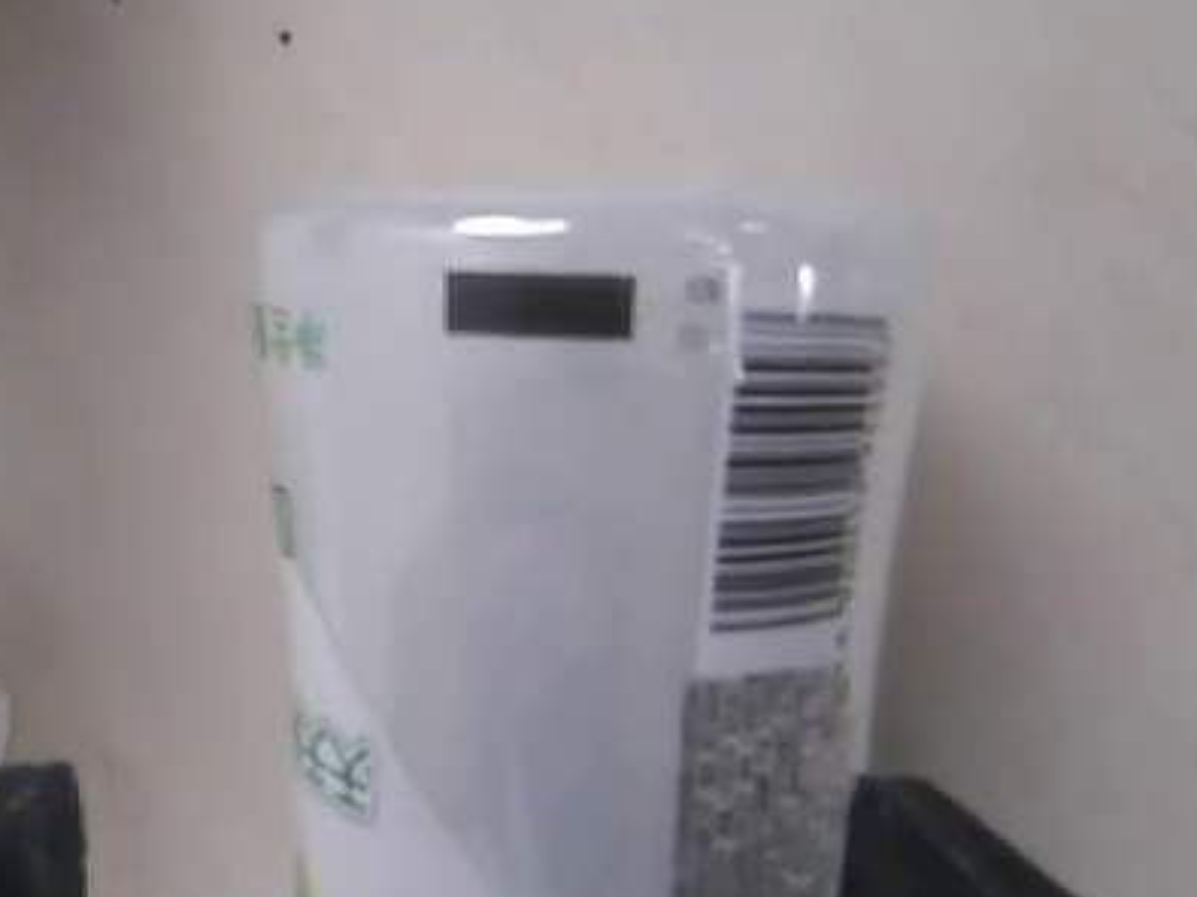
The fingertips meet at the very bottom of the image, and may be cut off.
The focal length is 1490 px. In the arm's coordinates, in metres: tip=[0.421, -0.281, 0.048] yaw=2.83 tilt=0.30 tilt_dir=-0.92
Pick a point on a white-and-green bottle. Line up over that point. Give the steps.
White-and-green bottle: at (574, 734)
Spot straight below the gripper: (494, 854)
Error right in the picture ≈ 0.006 m
Error up in the picture ≈ 0.011 m
Picture right, in the arm's axes = (cos(yaw), sin(yaw)) = (cos(2.83), sin(2.83)) = (-0.952, 0.307)
Picture up, in the arm's axes = (-sin(yaw), cos(yaw)) = (-0.307, -0.952)
Move = error right * picture right + error up * picture up = 0.006 * (-0.952, 0.307) + 0.011 * (-0.307, -0.952) = (-0.009, -0.009) m
Goal = tip + move = (0.421, -0.281) + (-0.009, -0.009) = (0.412, -0.290) m
Distance to move = sqrt((-0.009)^2 + (-0.009)^2) = 0.013 m
Lined up to begin with (within 0.02 m)? 0.013 < 0.02, so yes
